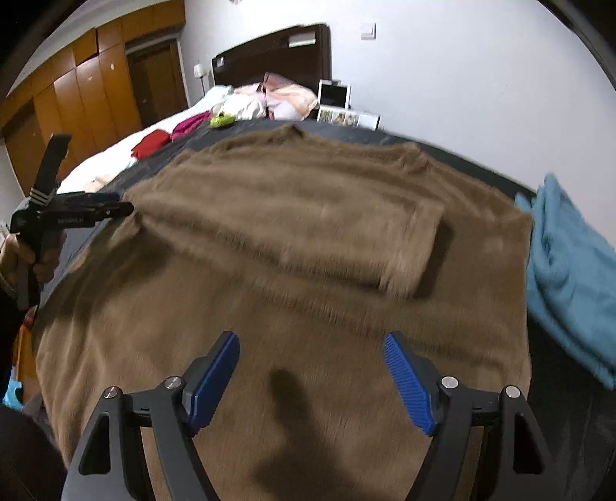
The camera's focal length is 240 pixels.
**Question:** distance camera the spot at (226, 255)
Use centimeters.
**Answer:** 18.6 centimeters

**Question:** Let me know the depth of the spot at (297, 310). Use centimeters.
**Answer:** 16.2 centimeters

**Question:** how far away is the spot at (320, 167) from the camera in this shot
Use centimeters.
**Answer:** 29.3 centimeters

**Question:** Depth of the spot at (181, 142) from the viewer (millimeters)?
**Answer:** 503 millimeters

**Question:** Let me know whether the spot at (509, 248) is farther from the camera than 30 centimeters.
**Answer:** No

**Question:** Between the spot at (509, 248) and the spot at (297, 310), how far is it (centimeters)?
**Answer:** 21.1 centimeters

